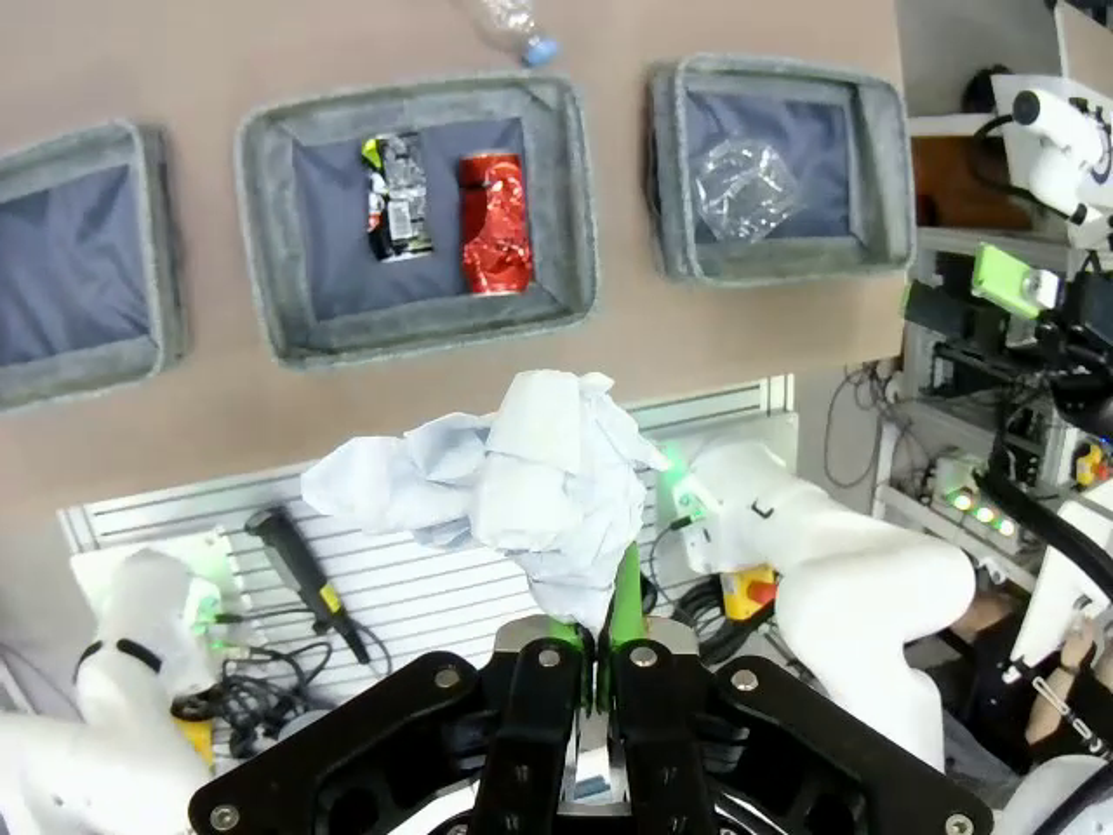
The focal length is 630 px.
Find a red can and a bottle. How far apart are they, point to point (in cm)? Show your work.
Red can: pixel (493, 183), depth ≈ 50.4 cm
Bottle: pixel (531, 39), depth ≈ 49.3 cm
Difference across the image ≈ 14.6 cm
Depth difference = 50.4 − 49.3 = 1.1 cm
Straight-line distance = √(difference across the image² + depth difference²) = √(14.6² + 1.1²) = 14.6 cm
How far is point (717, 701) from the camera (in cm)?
10.1
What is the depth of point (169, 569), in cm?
68.2
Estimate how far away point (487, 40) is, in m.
0.503
